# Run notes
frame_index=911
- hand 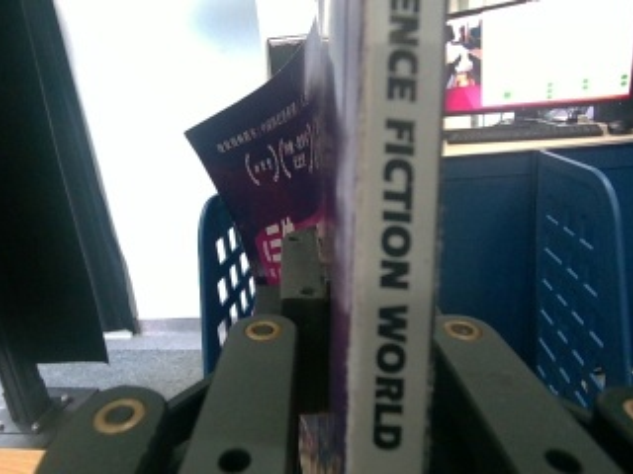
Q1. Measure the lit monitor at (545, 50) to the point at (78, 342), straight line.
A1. 1.88 metres

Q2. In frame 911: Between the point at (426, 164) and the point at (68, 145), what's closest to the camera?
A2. the point at (426, 164)

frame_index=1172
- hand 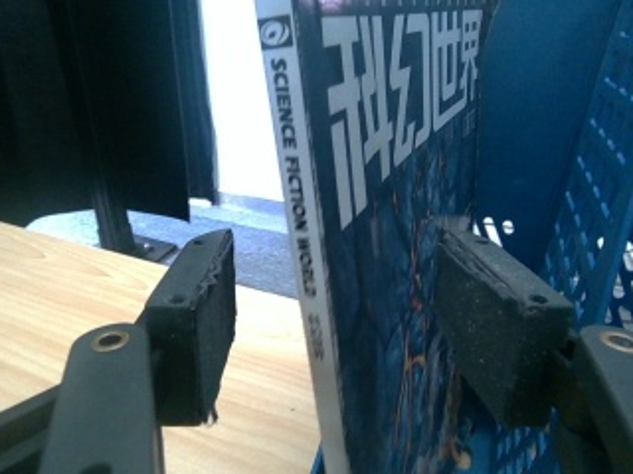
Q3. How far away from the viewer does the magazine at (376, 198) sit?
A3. 0.10 metres

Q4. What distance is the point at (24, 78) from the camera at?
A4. 1.24 metres

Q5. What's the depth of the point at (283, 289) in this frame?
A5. 1.46 metres

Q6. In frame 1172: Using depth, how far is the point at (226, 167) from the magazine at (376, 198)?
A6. 1.94 metres

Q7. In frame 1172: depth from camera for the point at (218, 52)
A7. 1.74 metres

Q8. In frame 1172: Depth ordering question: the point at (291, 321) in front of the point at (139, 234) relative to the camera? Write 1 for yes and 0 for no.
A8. 1

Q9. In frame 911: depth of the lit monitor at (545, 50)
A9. 1.48 metres

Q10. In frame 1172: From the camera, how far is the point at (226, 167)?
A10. 1.96 metres

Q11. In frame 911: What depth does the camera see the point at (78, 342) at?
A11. 1.44 metres

